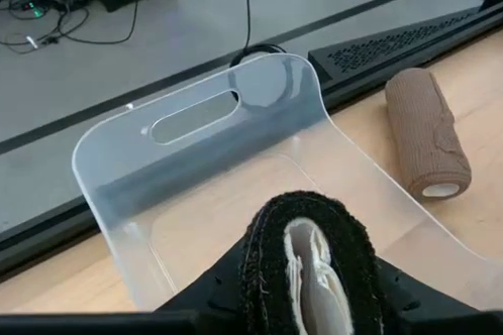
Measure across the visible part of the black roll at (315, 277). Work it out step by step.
Actual size ≈ 2.9 cm
Edges: (240, 277), (377, 277)
Apparent size = 377 − 240 = 137 px
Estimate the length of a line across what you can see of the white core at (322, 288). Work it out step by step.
Actual size ≈ 1.0 cm
Edges: (292, 297), (341, 283)
Apparent size = √((341 − 292)² + (297 − 283)²) = 51 px
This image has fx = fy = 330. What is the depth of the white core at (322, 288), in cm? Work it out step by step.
Distance = focal length × actual size / apparent size = 330 × 1.0 / 51 = 6.5 cm
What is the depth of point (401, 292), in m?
0.065
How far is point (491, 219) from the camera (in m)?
0.223
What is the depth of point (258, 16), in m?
1.970
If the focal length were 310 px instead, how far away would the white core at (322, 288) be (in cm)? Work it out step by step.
Distance = focal length × actual size / apparent size = 310 × 1.0 / 51 = 6.1 cm
